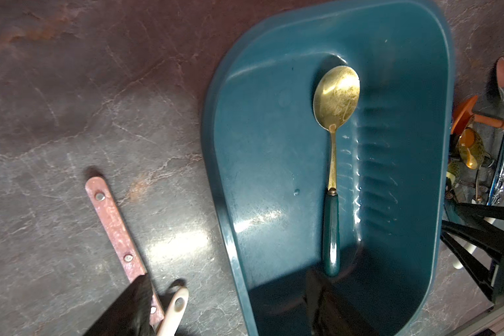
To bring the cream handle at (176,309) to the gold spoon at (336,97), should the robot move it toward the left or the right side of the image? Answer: right
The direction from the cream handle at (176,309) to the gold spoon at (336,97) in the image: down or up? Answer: up
